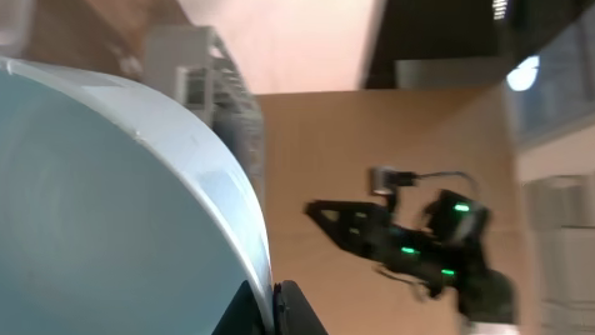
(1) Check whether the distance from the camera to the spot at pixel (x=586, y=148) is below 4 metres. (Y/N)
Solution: Y
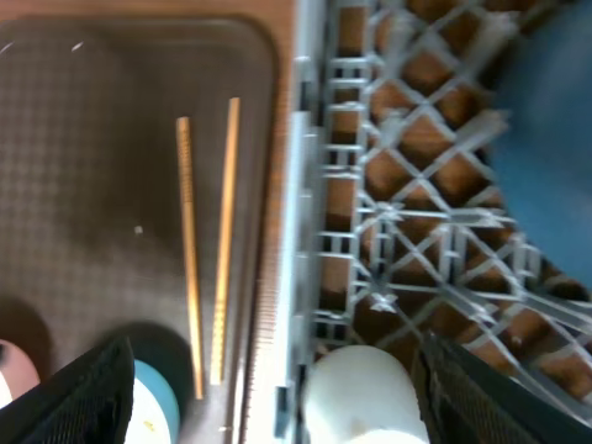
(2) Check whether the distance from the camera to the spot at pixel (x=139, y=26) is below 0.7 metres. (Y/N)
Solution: Y
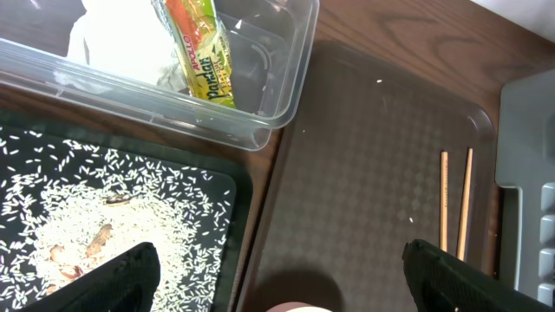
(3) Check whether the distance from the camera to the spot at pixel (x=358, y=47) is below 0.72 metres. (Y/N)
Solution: Y
